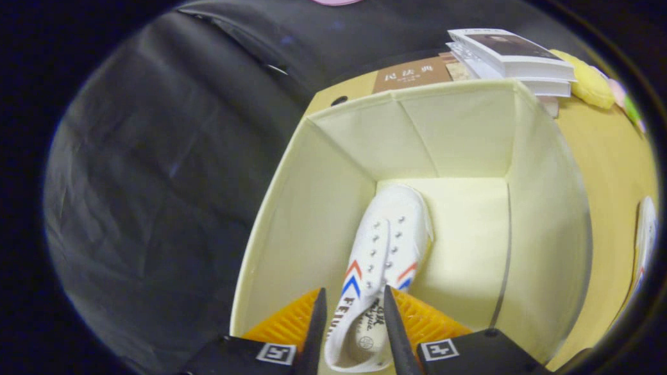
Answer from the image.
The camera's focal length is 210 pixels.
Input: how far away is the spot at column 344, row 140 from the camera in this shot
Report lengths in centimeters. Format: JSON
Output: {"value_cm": 23.3}
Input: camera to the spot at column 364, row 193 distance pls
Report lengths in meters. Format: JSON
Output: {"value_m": 0.291}
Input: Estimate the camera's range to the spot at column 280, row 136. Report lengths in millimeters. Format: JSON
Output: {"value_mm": 784}
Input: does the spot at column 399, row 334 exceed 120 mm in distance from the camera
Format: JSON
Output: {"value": false}
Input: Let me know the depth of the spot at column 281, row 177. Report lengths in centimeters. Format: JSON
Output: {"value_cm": 19.2}
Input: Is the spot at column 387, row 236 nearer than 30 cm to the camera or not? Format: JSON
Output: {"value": true}
